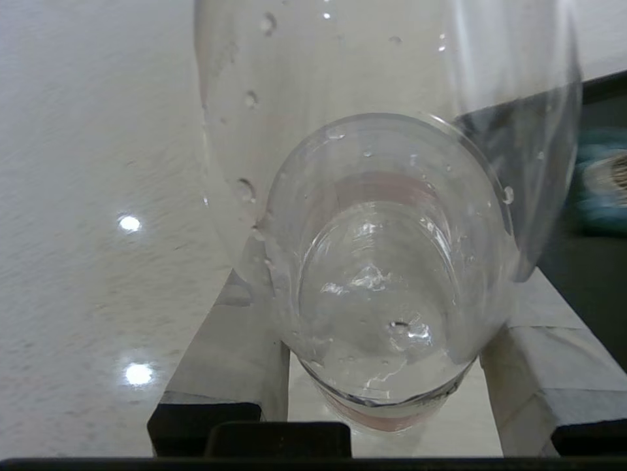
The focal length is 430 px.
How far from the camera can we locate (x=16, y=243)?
307 millimetres

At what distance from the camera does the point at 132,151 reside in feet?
1.112

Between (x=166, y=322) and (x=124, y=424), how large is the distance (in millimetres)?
58

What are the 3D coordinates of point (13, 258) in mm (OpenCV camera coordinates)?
(-207, 16, 300)

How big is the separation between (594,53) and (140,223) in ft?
1.185

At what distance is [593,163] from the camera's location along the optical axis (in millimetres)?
255

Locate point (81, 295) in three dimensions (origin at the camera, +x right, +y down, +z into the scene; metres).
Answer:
(-0.148, 0.038, 0.276)

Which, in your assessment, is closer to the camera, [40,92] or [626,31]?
[626,31]

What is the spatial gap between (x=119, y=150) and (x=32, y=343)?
0.509ft

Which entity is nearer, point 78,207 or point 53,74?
point 78,207

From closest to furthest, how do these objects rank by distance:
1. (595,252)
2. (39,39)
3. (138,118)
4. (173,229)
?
(595,252)
(173,229)
(138,118)
(39,39)

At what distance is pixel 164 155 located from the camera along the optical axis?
33.1 cm

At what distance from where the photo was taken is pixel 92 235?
0.300 metres

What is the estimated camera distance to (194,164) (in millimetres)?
321

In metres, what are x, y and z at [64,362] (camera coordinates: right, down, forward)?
(-0.146, 0.075, 0.253)

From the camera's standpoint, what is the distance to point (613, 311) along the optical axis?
21.4 cm

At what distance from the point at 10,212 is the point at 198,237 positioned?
156 millimetres

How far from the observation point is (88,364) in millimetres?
250

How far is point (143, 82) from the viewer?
38.4cm

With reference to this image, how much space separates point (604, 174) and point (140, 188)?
314 millimetres

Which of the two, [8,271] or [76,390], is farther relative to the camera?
[8,271]

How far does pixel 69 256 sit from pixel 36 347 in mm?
63

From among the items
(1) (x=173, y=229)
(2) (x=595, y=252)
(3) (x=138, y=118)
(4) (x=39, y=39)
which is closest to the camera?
(2) (x=595, y=252)
